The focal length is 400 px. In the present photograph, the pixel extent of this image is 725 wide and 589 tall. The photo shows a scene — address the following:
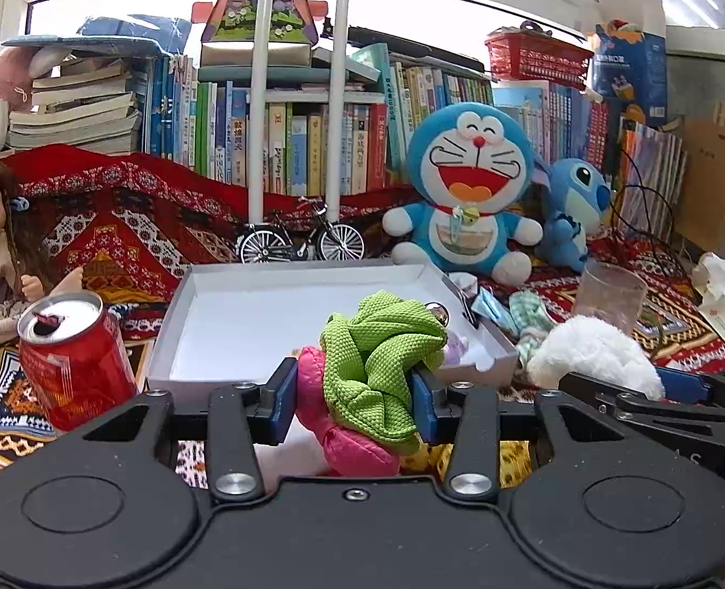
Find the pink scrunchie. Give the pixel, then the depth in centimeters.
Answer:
(343, 432), 13.1 centimeters

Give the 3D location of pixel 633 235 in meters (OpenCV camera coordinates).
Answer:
(0.553, -0.112, 0.677)

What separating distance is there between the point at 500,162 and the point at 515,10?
1.749ft

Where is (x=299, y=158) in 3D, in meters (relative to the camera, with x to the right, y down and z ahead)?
(-0.095, -0.204, 0.574)

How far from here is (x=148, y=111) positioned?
1.422 feet

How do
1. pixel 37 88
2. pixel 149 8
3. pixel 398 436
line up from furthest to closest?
pixel 149 8
pixel 37 88
pixel 398 436

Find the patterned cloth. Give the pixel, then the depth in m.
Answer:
(106,233), 0.446 m

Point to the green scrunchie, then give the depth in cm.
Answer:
(379, 357), 14.3 cm

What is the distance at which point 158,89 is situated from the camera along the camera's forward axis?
424 mm

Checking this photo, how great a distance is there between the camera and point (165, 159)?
0.46 meters

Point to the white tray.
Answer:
(230, 276)

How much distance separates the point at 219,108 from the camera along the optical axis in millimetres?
486

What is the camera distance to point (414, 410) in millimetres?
132

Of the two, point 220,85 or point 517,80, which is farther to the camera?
point 517,80

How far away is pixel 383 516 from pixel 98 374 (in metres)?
0.18

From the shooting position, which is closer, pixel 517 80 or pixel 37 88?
pixel 37 88

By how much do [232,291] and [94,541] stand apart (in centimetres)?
44.2

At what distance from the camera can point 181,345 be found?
356 mm

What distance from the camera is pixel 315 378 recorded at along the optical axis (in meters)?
0.14

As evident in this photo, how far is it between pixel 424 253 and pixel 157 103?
0.41 m

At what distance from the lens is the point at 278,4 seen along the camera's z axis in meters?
0.50

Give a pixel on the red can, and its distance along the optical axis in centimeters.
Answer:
(74, 357), 16.1 centimeters
